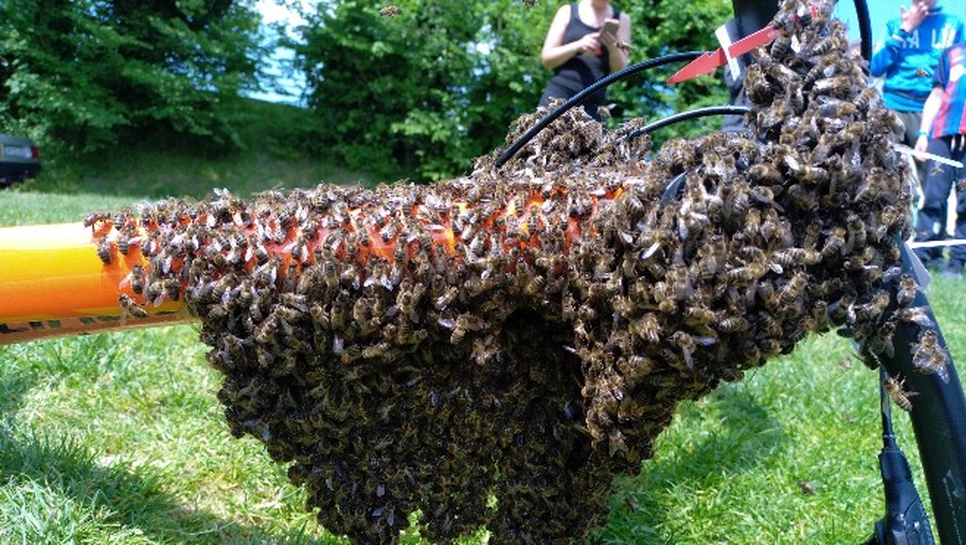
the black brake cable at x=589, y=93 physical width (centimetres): 0.4
